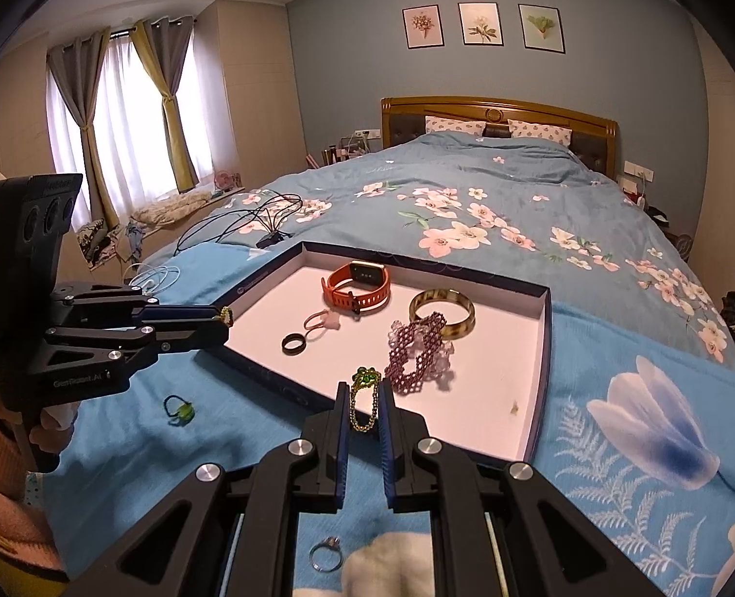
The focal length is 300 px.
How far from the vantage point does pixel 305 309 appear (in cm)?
30.2

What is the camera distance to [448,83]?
175.0cm

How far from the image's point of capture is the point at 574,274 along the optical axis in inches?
18.00

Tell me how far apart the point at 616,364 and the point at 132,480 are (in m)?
0.414

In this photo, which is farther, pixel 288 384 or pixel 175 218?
pixel 175 218

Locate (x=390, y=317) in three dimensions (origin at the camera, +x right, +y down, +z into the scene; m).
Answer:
(0.022, 0.018, 0.278)

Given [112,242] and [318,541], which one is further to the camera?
[112,242]

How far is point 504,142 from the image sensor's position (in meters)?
1.540

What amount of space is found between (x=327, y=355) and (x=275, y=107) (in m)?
2.834

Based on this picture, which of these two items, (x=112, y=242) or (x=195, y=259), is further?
(x=112, y=242)

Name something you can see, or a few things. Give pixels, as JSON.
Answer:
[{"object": "green-beaded gold chain", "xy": [364, 399]}, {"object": "silver ring", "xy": [327, 554]}]

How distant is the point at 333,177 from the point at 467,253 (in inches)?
36.24

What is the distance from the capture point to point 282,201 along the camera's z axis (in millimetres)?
1063

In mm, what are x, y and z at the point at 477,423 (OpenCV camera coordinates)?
(74, 82, 178)

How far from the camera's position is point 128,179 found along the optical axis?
1.658 metres

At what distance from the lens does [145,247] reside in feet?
5.454

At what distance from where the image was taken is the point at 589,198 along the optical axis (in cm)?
91.5

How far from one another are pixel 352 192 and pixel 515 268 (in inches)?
25.91
